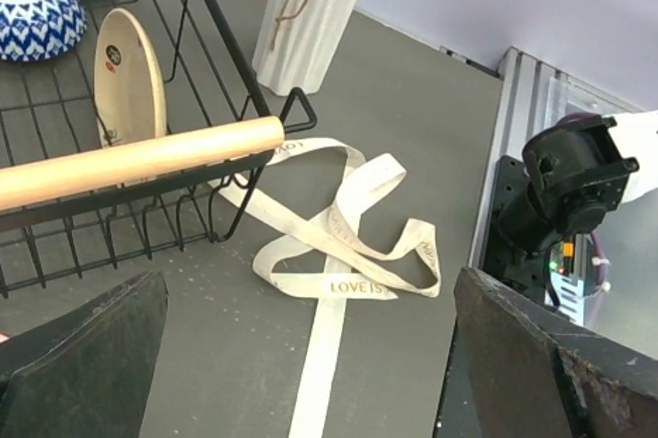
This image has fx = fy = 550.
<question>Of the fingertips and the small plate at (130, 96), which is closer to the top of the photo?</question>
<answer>The small plate at (130, 96).</answer>
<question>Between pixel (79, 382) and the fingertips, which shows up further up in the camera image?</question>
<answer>The fingertips.</answer>
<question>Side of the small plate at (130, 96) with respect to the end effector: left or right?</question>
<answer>Left.</answer>
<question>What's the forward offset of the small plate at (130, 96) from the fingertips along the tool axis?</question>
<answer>0.292m.</answer>
